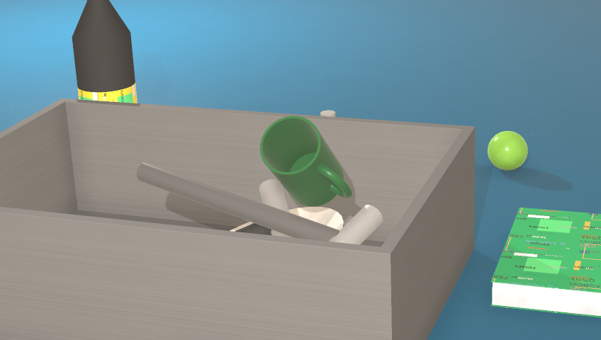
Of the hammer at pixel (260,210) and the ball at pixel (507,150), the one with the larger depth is the ball.
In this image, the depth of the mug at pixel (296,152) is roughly 143 centimetres.
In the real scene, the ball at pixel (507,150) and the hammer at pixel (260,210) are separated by 59 centimetres, point to point.
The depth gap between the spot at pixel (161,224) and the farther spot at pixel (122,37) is 52 centimetres.
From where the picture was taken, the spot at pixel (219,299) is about 123 centimetres away.
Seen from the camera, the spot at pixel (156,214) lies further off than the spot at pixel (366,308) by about 52 centimetres.
